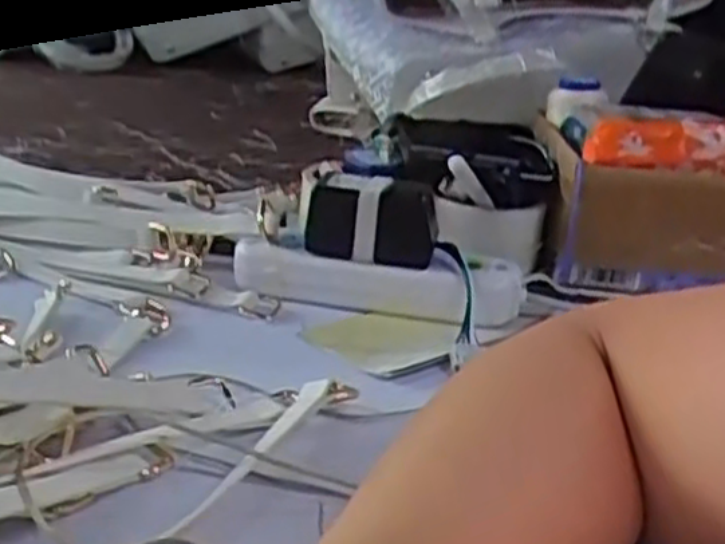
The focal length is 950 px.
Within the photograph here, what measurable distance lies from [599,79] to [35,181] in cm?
42.9

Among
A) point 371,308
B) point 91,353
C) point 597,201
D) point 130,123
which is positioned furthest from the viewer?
point 130,123

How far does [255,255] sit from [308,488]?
0.206 metres

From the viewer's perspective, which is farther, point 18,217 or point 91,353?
point 18,217

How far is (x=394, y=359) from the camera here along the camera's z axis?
0.505 m

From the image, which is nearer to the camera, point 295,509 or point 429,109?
point 295,509

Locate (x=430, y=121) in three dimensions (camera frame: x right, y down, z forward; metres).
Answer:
(0.051, -0.111, 0.707)

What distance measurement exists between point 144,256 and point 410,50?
12.64 inches

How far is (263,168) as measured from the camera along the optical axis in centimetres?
89.8

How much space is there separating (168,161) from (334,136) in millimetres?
205

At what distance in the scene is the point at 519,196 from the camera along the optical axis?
2.039ft

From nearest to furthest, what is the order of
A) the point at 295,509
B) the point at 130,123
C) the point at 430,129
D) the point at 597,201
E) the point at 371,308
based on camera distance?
the point at 295,509, the point at 371,308, the point at 597,201, the point at 430,129, the point at 130,123

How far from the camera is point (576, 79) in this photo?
2.414 ft

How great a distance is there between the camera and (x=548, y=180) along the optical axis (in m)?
0.643

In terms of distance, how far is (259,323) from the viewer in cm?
54.6

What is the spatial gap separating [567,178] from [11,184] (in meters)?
0.390

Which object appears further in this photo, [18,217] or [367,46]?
[367,46]

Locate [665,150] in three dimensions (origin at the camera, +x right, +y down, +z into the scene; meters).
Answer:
(0.194, -0.078, 0.615)

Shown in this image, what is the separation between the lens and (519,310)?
56.8 cm

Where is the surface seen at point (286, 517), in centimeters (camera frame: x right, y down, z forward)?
(-3.1, 9.8, 38.2)

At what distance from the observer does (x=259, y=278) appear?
1.842 feet

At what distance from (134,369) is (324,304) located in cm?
13.4

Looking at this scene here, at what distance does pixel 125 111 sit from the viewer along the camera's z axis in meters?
1.021
